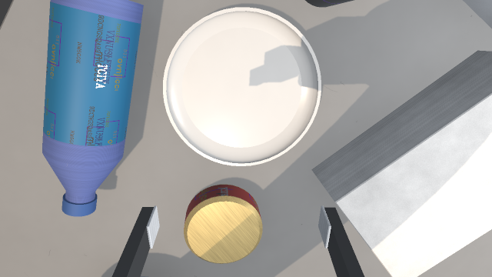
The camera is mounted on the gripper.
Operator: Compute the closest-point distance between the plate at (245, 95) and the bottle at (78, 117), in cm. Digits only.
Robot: 2.6
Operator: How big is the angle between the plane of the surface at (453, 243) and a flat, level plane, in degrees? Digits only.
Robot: 0
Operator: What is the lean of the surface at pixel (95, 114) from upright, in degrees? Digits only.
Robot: 63
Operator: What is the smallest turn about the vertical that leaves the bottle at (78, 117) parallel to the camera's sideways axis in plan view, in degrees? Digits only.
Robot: 76
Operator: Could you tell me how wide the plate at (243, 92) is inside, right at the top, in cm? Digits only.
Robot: 15.1
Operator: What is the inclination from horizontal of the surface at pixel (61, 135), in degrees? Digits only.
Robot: 13
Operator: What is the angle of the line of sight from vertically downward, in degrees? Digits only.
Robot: 19
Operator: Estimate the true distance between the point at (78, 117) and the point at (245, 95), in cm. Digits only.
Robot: 15.4
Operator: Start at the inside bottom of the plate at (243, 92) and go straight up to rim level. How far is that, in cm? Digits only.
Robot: 1.1
